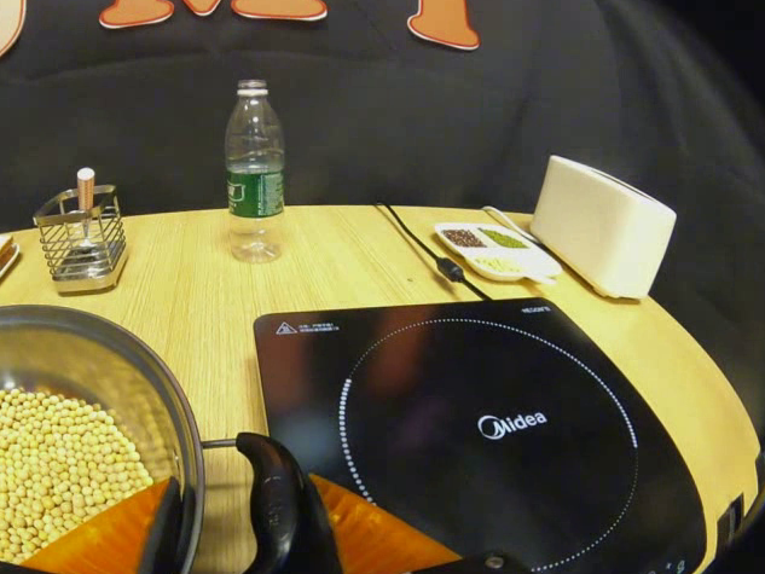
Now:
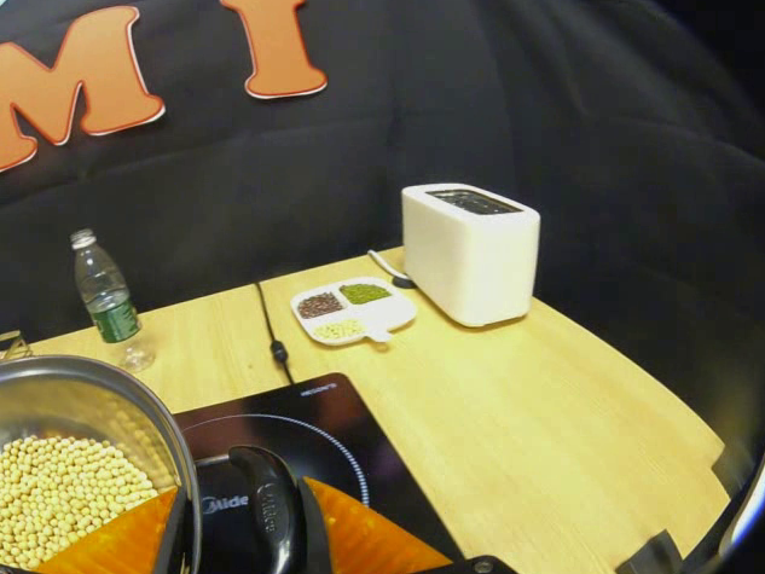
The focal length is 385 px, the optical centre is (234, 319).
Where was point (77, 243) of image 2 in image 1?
[245, 90]
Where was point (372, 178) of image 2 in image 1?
[495, 143]
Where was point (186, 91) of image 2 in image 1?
[352, 5]
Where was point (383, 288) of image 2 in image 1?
[519, 240]
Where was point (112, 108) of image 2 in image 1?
out of view
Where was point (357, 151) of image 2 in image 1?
[490, 113]
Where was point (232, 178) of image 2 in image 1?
[376, 98]
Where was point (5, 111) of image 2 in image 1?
out of view
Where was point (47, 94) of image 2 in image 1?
out of view
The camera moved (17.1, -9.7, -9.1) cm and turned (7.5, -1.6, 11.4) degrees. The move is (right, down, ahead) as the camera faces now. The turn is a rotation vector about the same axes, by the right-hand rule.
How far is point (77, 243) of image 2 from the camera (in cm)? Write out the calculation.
Same point in image 1: (245, 90)
Lens distortion: too large to triangulate
Depth by eye ≈ 43.7 cm
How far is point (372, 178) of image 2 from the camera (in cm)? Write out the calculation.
Same point in image 1: (495, 143)
Lens distortion: too large to triangulate
Depth by eye ≈ 66.6 cm
